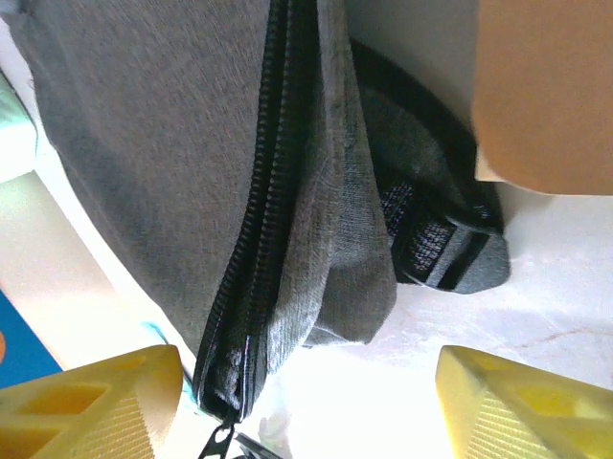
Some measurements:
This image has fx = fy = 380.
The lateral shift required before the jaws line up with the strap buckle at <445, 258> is 45 millimeters to the right.
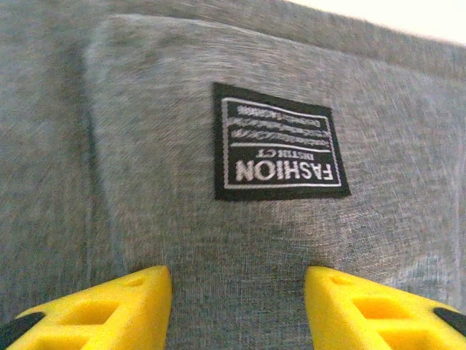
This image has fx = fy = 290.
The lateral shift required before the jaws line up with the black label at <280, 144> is 16 millimeters to the right.
